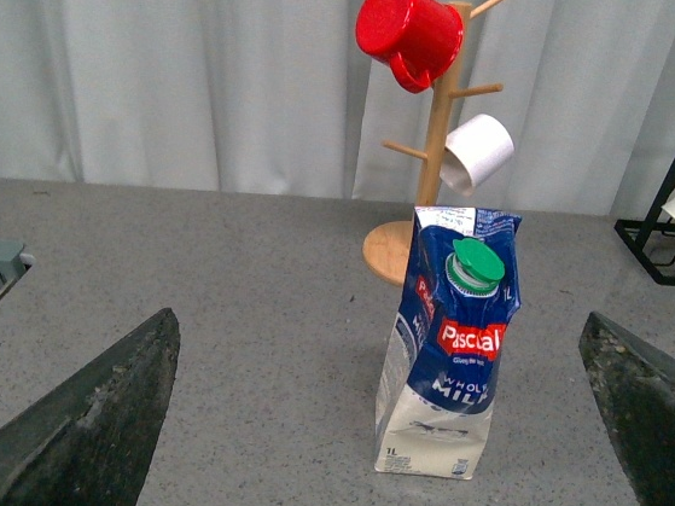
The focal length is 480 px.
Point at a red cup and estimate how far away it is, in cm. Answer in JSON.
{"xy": [408, 32], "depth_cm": 39.1}
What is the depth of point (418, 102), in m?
0.621
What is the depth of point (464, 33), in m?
0.428
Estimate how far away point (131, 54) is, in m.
0.609
